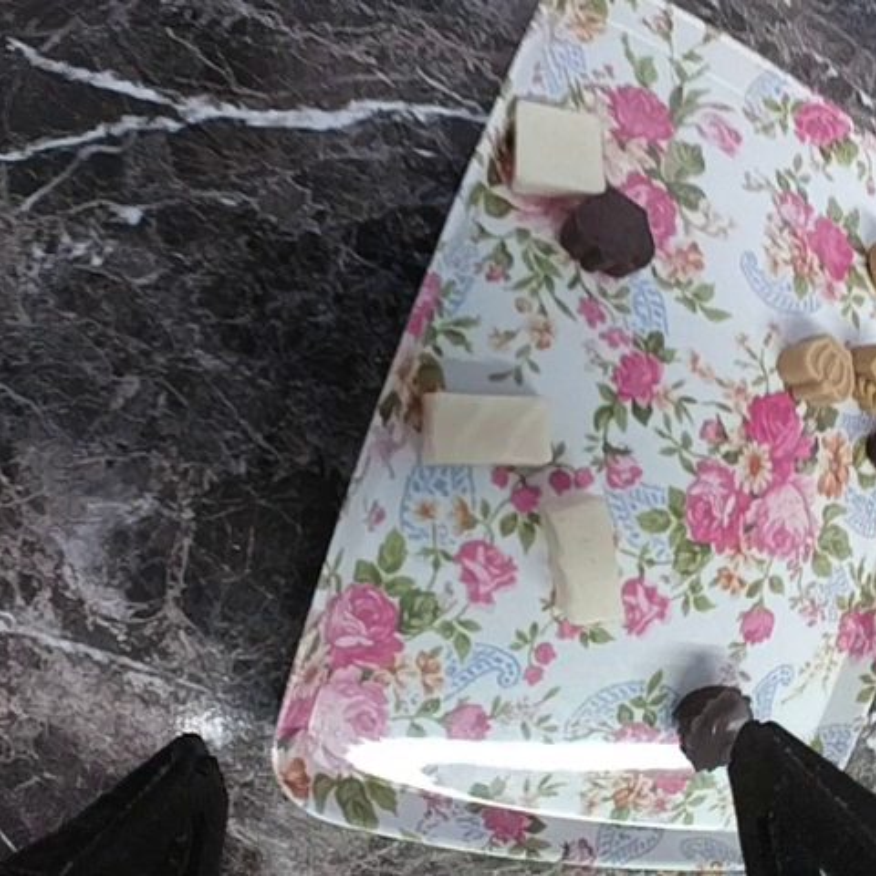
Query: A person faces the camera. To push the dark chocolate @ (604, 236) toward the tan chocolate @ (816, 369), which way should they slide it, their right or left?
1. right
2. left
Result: 2
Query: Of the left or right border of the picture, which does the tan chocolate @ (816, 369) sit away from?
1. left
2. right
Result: 1
